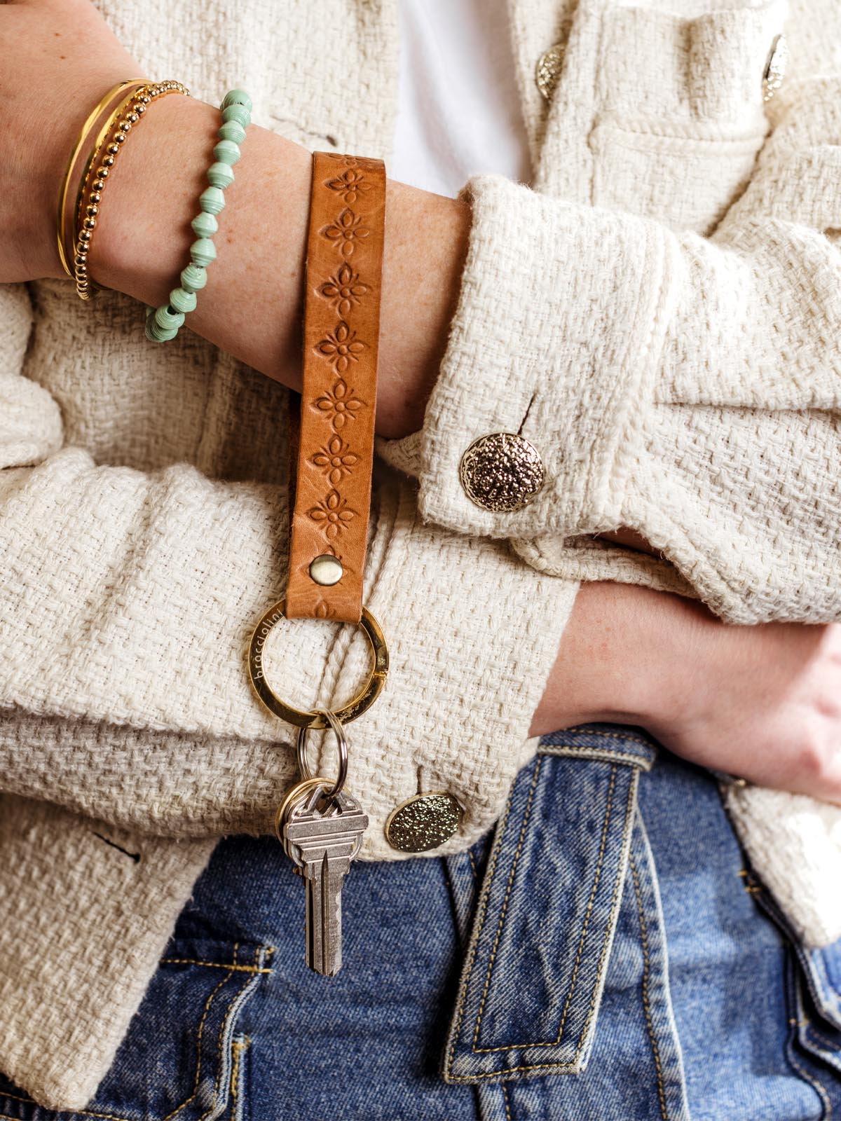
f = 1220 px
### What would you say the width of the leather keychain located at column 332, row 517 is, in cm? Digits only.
2.1

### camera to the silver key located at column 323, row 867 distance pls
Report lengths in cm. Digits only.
35.7

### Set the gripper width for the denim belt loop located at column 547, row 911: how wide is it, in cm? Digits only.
4.6

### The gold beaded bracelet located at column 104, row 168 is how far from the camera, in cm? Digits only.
33.9

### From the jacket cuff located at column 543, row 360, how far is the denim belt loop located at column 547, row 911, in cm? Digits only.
18.9

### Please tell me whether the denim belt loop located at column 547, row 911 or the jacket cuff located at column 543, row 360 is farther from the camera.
denim belt loop

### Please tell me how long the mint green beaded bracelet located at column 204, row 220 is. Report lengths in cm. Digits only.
7.3

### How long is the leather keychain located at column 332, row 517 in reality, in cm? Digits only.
23.2

